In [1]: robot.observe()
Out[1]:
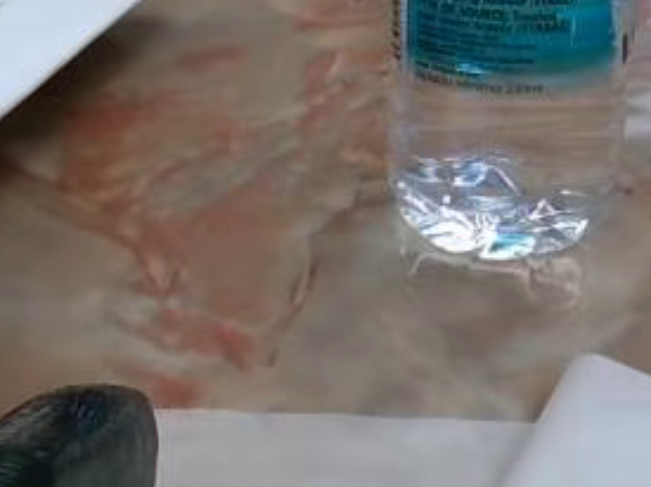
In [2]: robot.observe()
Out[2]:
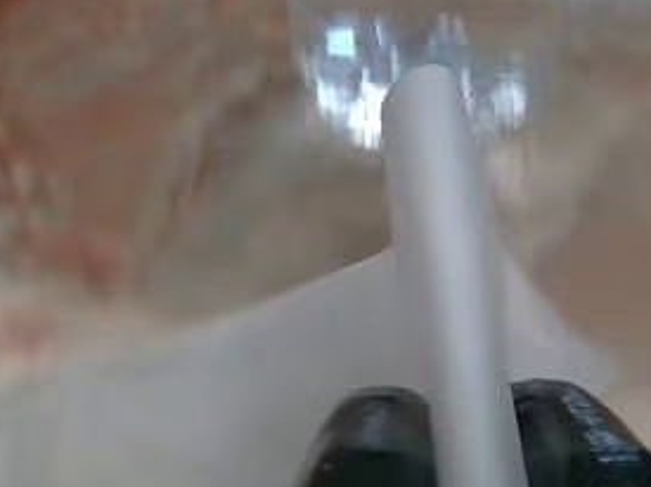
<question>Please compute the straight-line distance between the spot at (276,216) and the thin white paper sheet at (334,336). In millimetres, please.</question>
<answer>Around 37 mm.</answer>
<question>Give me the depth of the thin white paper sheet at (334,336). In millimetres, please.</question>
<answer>Around 145 mm.</answer>
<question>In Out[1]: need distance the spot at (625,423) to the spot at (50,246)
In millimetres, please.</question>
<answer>Around 141 mm.</answer>
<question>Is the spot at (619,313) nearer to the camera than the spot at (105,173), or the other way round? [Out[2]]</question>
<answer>The spot at (619,313).</answer>
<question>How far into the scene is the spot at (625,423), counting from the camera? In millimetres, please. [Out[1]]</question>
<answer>Around 164 mm.</answer>
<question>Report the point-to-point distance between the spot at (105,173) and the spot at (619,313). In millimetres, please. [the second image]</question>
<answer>Around 102 mm.</answer>
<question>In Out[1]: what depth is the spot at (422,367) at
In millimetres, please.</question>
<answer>Around 186 mm.</answer>
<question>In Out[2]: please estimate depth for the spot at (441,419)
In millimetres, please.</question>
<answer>Around 82 mm.</answer>
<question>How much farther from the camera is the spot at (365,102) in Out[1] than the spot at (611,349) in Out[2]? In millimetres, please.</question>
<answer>163 mm.</answer>
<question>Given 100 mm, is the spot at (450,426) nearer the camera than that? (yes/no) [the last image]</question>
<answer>Yes.</answer>
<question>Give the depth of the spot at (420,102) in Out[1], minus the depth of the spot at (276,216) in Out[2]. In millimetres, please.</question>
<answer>32 mm.</answer>
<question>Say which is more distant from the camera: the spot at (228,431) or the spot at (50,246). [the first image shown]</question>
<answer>The spot at (50,246).</answer>
